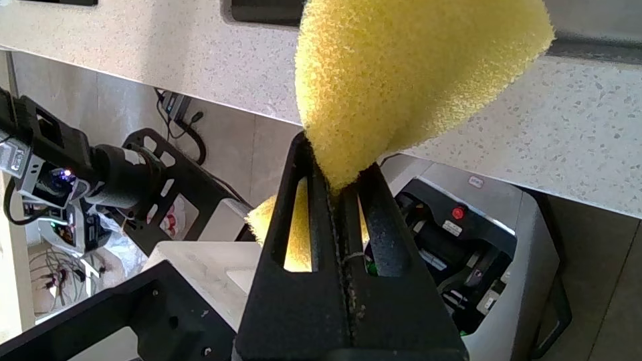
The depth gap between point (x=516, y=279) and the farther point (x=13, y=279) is 16.6 cm.
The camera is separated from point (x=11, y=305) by 121.0 cm.
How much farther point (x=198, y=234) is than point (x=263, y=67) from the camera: 10.7 cm.
